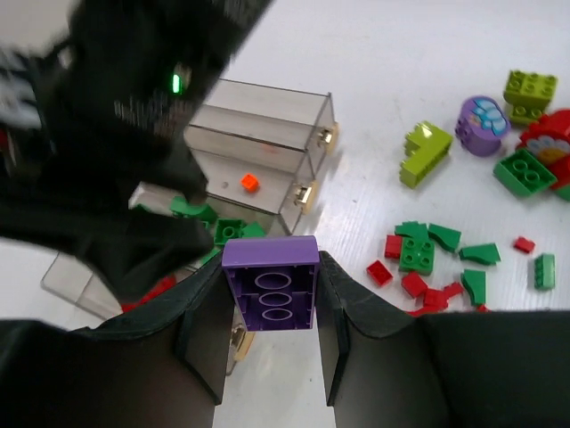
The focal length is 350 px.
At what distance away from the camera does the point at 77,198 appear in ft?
0.438

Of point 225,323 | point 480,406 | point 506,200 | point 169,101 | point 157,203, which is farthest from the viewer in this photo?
point 157,203

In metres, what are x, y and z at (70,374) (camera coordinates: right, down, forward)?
(-0.027, 0.019, 0.043)

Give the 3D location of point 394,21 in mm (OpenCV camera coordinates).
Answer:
(157, -290, 510)

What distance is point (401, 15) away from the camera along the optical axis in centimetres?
51.2

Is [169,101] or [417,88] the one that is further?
[417,88]

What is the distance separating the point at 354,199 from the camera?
1.331ft

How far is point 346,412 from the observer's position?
0.076m

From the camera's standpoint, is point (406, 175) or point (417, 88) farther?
point (417, 88)

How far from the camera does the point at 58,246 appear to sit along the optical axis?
141mm

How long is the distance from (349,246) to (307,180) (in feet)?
0.287

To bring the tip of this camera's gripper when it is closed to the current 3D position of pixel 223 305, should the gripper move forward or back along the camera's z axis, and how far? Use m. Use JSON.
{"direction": "back", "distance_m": 0.032}

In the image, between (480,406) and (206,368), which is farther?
(206,368)

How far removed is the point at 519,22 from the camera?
46.1 centimetres

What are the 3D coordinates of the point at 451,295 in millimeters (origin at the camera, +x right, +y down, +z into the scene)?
(158, 74, 335)

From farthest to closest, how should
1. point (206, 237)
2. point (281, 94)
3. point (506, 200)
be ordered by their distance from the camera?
point (281, 94), point (506, 200), point (206, 237)

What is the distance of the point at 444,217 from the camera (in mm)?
375

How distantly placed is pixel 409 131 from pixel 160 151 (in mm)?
350

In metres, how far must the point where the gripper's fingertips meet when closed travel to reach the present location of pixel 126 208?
0.068

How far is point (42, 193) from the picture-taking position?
0.408 ft

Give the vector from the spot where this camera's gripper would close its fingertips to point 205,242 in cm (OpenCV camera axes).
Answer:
(-3.8, -0.4, 3.6)

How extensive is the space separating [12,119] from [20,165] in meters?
0.017

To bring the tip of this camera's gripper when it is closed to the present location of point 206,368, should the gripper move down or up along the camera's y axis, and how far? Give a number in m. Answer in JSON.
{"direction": "down", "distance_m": 0.025}

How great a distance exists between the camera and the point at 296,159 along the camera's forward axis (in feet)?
1.311

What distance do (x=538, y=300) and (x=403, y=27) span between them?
40.1cm

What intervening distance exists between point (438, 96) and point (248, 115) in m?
0.252

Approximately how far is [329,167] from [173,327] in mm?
377
